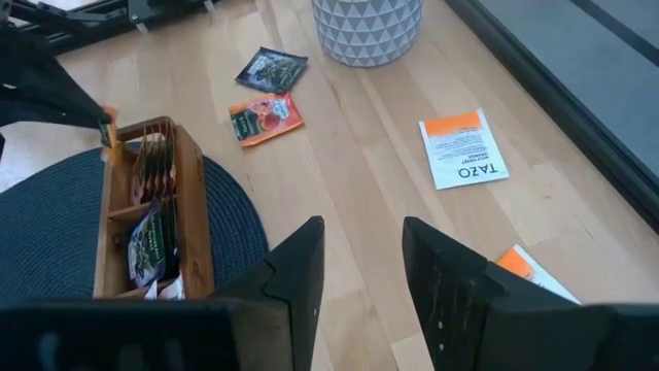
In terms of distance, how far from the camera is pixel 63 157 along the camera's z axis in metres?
0.406

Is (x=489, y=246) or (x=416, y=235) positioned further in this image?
(x=489, y=246)

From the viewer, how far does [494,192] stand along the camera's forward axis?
31.3cm

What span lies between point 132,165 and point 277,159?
0.151 meters

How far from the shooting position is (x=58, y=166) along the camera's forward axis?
395 millimetres

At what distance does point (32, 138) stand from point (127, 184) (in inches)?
8.44

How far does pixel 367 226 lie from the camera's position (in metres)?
0.313

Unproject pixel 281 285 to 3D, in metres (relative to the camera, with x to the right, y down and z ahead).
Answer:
(-0.009, 0.020, 0.065)

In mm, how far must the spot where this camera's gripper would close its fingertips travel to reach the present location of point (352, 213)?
213

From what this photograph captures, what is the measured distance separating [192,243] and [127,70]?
333 mm

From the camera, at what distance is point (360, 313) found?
0.277m

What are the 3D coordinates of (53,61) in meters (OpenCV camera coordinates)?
(-0.212, -0.095, 0.253)

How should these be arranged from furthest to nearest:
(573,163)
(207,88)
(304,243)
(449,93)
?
(207,88), (449,93), (573,163), (304,243)

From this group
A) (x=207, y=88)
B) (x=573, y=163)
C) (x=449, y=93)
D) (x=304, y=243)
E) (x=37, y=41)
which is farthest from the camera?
(x=207, y=88)

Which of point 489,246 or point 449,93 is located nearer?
point 489,246

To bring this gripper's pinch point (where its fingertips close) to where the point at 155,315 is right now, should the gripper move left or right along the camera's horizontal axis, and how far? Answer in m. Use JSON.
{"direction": "left", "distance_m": 0.029}

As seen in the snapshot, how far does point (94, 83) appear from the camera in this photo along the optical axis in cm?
46.7

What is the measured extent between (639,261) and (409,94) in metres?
0.258

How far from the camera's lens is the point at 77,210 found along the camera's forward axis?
36.2 centimetres

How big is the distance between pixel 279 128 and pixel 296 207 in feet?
0.334

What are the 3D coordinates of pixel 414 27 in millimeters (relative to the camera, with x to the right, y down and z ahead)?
(99, -185, 389)

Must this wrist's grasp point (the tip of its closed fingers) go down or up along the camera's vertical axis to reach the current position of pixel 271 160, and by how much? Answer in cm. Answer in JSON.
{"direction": "up", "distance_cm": 4.6}

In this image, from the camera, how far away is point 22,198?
380mm

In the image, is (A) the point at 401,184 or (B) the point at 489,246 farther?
(A) the point at 401,184

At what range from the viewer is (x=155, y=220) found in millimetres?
273

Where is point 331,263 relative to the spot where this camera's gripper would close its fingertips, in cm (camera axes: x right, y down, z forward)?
(-0.9, 5.1, 19.2)

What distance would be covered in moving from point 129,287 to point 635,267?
42.1 centimetres
